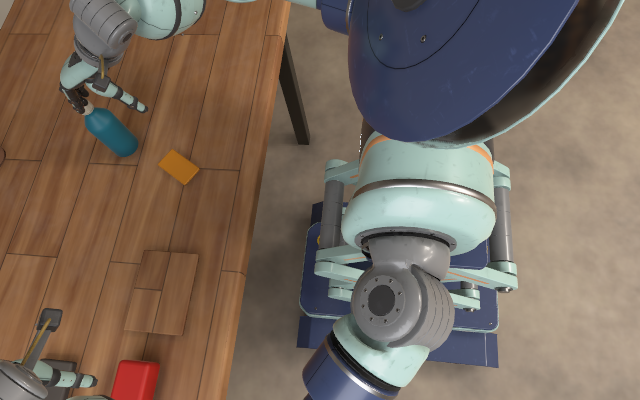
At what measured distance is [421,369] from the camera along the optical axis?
4.710 ft

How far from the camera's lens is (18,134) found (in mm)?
1014

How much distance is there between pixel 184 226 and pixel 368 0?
0.632m

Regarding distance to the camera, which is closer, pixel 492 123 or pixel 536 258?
pixel 492 123

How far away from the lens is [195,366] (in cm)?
77.3

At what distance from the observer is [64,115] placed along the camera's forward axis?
1.021 meters

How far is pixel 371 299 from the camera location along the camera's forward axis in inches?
18.89

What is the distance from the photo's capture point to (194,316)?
80.8cm

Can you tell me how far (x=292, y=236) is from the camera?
166.0cm

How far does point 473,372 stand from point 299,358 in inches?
23.51

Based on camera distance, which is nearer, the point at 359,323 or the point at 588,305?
the point at 359,323

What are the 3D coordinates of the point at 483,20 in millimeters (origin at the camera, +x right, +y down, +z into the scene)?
(108, -119, 276)

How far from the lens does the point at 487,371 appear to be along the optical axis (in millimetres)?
1413

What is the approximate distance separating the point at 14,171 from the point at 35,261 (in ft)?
0.797

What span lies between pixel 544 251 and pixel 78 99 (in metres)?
1.534

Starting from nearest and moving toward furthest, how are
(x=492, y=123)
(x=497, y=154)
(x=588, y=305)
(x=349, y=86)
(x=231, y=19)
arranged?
(x=492, y=123), (x=231, y=19), (x=588, y=305), (x=497, y=154), (x=349, y=86)

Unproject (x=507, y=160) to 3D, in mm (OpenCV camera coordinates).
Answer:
(757, -160, 1690)

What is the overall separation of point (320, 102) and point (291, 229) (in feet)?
1.989

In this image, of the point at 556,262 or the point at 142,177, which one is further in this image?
the point at 556,262

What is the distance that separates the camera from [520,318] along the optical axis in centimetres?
146.5

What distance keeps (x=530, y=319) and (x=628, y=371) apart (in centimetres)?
32.5

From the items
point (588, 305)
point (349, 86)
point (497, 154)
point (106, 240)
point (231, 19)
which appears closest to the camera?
point (106, 240)

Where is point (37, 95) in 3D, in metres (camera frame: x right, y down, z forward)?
(-0.711, -0.263, 1.054)
